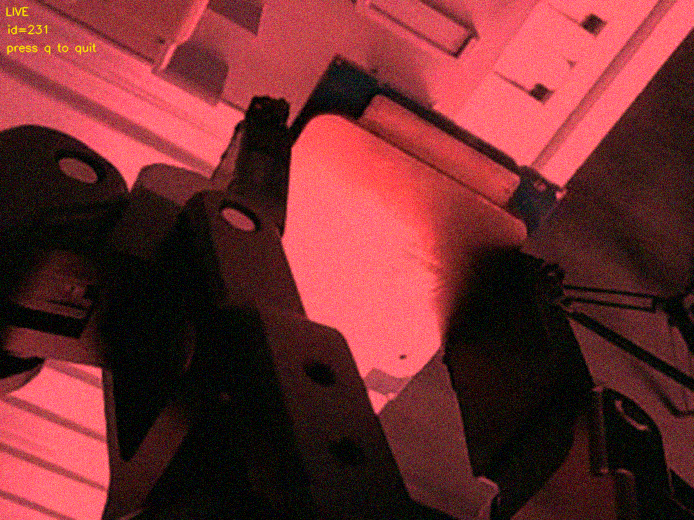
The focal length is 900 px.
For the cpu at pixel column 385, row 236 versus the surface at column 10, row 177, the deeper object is the cpu at pixel column 385, row 236.
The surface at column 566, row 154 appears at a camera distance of 0.461 meters.
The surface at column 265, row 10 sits 0.412 meters from the camera.
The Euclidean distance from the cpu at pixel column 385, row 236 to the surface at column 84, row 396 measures 0.432 meters.
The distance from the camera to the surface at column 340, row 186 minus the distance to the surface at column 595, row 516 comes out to 0.045 meters.
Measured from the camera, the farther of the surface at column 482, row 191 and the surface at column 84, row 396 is the surface at column 84, row 396.
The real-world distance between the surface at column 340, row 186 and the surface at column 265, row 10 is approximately 0.290 meters.
